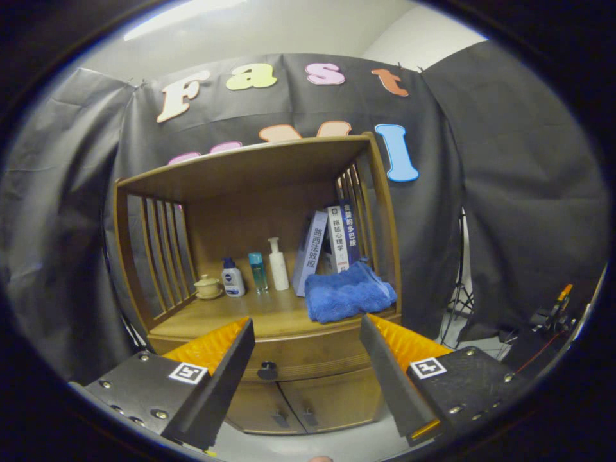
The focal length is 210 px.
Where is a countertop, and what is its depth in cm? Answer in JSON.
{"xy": [274, 315], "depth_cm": 43.6}
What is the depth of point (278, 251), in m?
0.625
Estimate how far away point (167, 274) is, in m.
0.469
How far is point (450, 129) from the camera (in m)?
0.798
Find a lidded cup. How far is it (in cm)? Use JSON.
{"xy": [208, 287], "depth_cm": 56.5}
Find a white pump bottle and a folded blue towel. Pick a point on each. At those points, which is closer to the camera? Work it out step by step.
White pump bottle: at (278, 264), depth ≈ 61.8 cm
Folded blue towel: at (348, 294), depth ≈ 36.6 cm
Compare the depths: 36.6 < 61.8
Closer to the camera: folded blue towel
